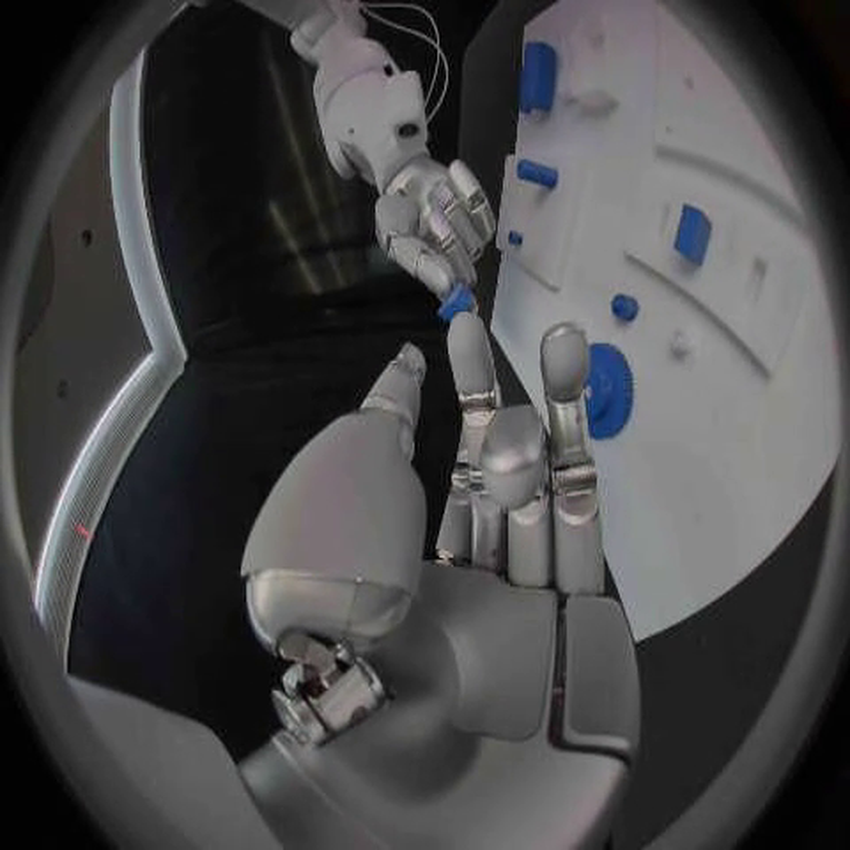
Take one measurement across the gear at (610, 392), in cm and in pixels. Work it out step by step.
Actual size ≈ 5.5 cm
Edges: (610, 344), (610, 438)
Apparent size = 438 - 344 = 94 px
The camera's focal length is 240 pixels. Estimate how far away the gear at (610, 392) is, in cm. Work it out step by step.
Depth = focal length · actual size / apparent size = 240 · 5.5 / 94 = 14.0 cm
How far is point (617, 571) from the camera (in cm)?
14.3
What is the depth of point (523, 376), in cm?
29.9
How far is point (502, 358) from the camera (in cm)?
36.8
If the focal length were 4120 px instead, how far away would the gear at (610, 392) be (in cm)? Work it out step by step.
Depth = focal length · actual size / apparent size = 4120 · 5.5 / 94 = 241.1 cm
